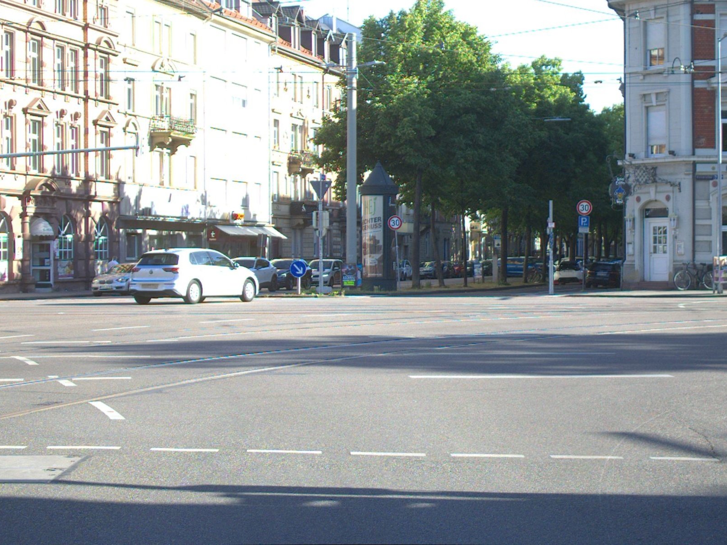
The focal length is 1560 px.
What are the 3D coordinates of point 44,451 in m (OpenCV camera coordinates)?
(-2.21, 1.23, 10.74)

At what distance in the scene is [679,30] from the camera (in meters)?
58.3

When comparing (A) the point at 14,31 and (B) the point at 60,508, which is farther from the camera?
(A) the point at 14,31

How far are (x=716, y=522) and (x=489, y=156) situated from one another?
2368 inches

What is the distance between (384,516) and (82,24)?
65720mm

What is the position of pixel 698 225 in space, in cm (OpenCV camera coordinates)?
(1237, -175, 5765)

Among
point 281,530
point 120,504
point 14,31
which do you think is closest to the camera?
point 281,530

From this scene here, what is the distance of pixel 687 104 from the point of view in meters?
58.0

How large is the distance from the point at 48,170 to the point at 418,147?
53.6ft

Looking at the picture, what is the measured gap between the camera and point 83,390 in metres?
15.1

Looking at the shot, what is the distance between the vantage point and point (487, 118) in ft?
224

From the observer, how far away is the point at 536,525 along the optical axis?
8.39 meters

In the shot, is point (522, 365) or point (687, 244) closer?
point (522, 365)

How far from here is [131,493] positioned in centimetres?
904

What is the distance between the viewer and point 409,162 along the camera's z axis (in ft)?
230

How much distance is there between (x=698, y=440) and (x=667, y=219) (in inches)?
1888

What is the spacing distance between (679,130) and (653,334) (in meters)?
35.5

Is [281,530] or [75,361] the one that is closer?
[281,530]

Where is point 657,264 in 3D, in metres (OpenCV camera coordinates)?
(11.21, -0.31, 59.47)

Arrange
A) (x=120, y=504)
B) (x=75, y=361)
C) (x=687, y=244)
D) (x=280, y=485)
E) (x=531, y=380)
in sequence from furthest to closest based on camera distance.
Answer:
(x=687, y=244) > (x=75, y=361) > (x=531, y=380) > (x=280, y=485) > (x=120, y=504)

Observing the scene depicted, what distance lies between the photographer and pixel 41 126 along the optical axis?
67881mm

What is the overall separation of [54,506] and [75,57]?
213 feet

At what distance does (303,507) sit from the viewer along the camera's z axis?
8763mm
